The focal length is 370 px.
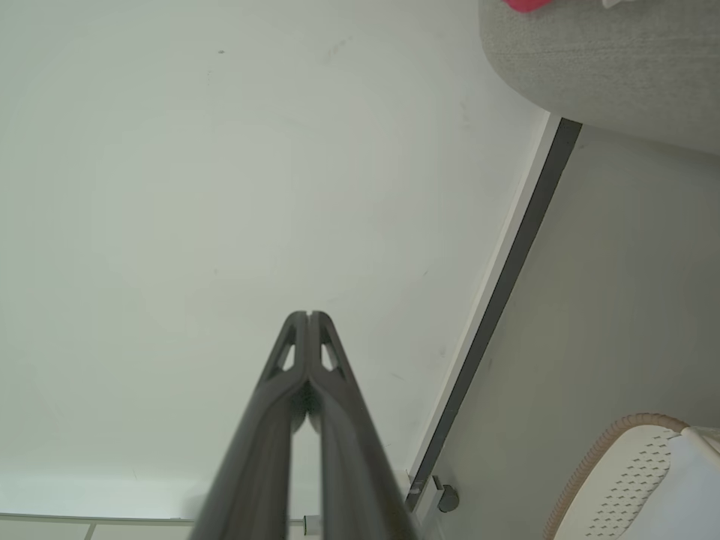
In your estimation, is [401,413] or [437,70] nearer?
[437,70]

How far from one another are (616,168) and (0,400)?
4.270ft

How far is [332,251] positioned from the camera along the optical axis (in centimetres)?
68.5

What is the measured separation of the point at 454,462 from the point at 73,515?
3.610ft

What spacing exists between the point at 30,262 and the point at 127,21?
452 mm

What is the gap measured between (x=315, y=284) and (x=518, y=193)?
0.40 metres

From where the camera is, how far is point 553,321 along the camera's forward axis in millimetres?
704

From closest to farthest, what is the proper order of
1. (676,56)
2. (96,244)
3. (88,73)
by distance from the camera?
1. (676,56)
2. (88,73)
3. (96,244)

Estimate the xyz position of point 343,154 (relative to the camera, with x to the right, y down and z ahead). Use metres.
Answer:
(-0.030, -0.189, 0.615)

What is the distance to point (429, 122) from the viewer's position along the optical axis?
616mm

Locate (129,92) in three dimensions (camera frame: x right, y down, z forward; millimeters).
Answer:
(-346, -268, 524)

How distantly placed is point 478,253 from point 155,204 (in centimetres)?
59.5

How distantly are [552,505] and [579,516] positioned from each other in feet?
0.88

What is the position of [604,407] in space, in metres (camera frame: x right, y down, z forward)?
(0.367, 0.208, 0.575)

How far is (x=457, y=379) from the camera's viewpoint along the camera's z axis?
864mm

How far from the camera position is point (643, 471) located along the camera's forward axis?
38.8 centimetres

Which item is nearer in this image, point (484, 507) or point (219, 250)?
point (219, 250)

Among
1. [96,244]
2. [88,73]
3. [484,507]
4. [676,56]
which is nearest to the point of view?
[676,56]

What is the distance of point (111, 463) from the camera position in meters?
0.84

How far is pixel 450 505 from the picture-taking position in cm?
89.1

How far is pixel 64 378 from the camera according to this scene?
711mm

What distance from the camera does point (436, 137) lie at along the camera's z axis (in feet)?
2.06

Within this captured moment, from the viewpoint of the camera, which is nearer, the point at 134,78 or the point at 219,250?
the point at 134,78
